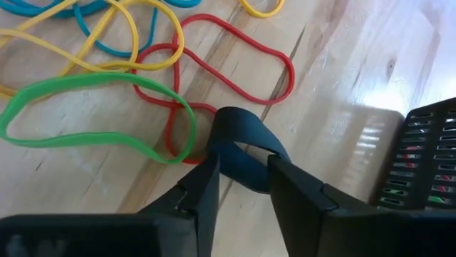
Calculate the end-effector-frame translation, excluding approach, that aligns the gripper with the slotted black bin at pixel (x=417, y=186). (Unit: cm) Just the number. Count left and up as positive.
=> (-11, -3)
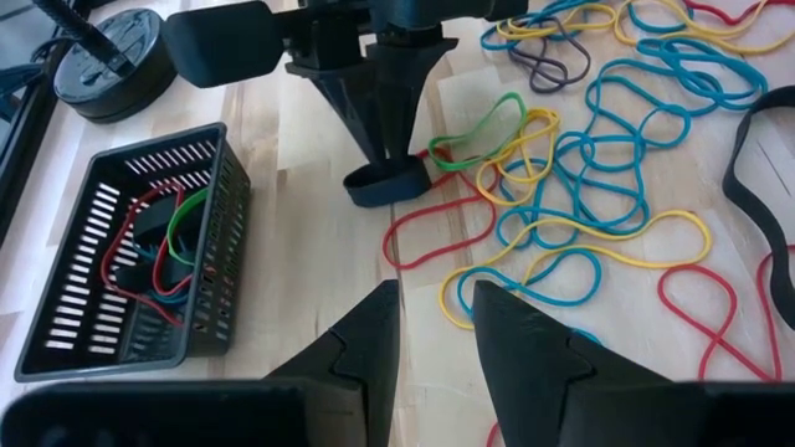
Calculate the end-effector-frame translation, excluding approach, that aligns the gripper with the black slotted bin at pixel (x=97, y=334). (Unit: cm) Just the number. Count left and up as positive.
=> (21, -10)
